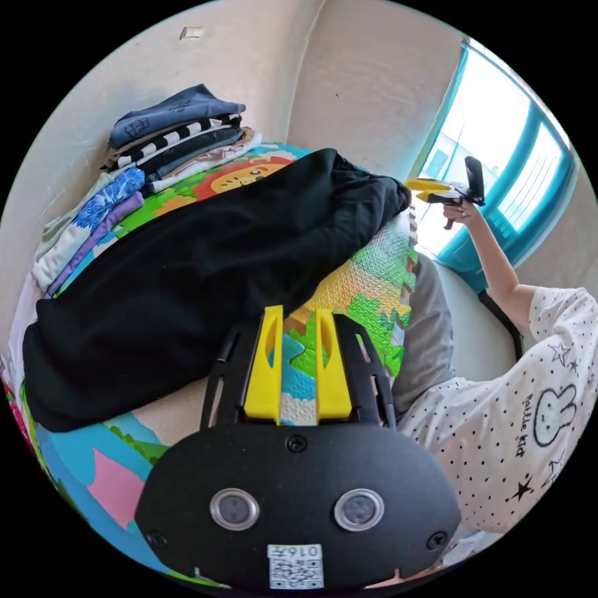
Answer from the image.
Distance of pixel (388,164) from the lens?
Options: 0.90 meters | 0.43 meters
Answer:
0.90 meters
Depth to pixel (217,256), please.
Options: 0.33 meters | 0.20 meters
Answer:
0.20 meters
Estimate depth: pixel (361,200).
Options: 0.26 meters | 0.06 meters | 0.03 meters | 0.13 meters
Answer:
0.26 meters
